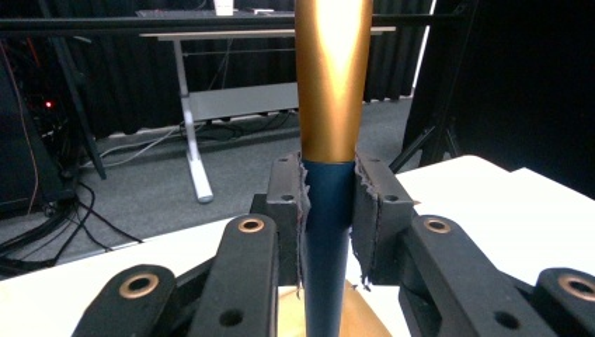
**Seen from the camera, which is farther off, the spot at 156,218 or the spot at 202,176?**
The spot at 202,176 is farther.

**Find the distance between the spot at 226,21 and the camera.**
It's about 0.91m away.

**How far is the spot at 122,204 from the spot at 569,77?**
~1.74m

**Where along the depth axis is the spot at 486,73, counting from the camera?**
1.21m from the camera.

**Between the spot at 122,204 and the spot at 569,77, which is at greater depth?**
I think the spot at 122,204.

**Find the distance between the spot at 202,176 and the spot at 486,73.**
It comes to 1.33m.

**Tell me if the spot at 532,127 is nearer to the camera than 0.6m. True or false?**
false

